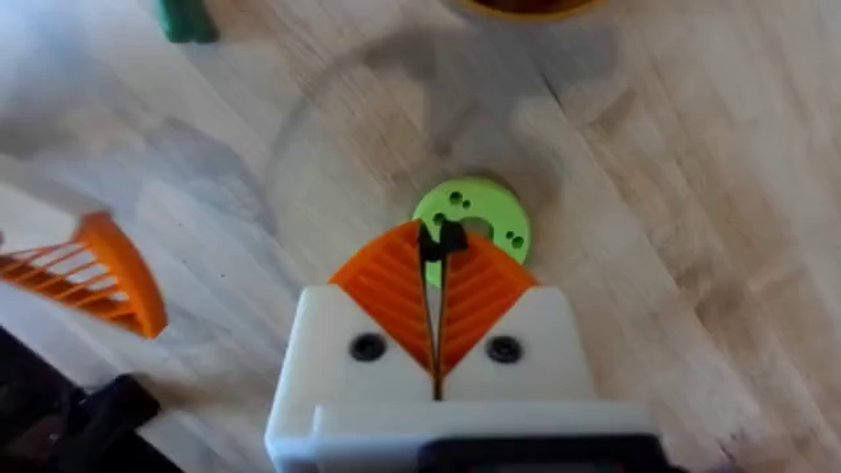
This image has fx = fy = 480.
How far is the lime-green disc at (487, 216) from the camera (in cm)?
34.9
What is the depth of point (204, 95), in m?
0.335
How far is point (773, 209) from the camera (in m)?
0.377
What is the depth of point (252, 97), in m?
0.337
